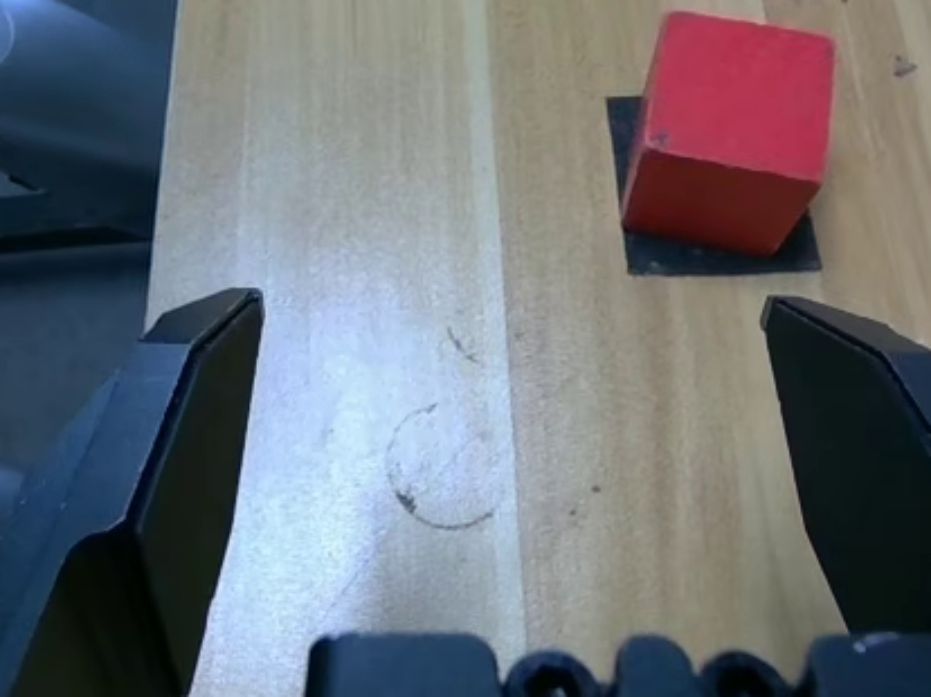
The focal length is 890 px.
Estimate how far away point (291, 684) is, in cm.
19.4
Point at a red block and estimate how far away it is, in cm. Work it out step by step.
Pixel: (729, 151)
Edge pixels: (712, 244), (753, 23)
Apparent span = √((753 - 712)² + (244 - 23)²) = 225 px
Physical span ≈ 5.5 cm
Distance from the camera = focal length · physical span / apparent span = 890 · 5.5 / 225 = 21.8 cm
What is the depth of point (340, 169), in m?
0.246
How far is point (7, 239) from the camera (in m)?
1.034
